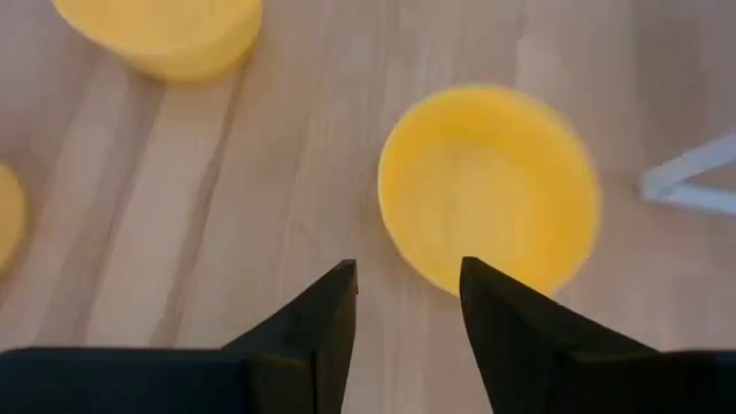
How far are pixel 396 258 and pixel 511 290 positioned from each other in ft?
0.477

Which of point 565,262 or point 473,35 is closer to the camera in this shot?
point 565,262

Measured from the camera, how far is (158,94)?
0.239 metres

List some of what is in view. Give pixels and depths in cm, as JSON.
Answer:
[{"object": "bowl", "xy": [489, 190], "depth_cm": 23.9}]

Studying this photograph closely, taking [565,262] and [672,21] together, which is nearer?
[565,262]

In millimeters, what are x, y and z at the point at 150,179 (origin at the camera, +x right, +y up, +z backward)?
(-133, 17, -224)

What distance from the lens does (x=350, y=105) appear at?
0.251 meters

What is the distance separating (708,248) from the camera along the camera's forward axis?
248 millimetres

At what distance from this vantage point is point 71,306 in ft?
0.657

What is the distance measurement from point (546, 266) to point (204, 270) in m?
0.192

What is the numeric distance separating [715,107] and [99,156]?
43.4 cm

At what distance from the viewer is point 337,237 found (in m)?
0.225

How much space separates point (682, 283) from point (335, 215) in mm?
229

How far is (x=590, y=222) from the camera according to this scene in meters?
0.194

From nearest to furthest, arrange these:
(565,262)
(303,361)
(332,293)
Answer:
(303,361) < (332,293) < (565,262)

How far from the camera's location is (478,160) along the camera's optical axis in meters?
0.242

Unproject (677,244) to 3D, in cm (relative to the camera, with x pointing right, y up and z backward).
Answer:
(20.6, -2.5, -24.7)

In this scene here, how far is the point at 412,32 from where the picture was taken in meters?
0.272
